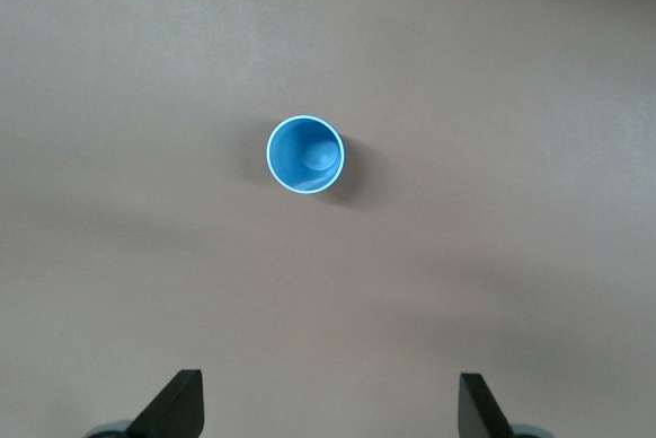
[INFO] range to the light-blue cup at pixel <307, 154>: 54.0 centimetres
[INFO] fingertip centering move for the light-blue cup at pixel <307, 154>: 5.5 centimetres left / 10.0 centimetres up
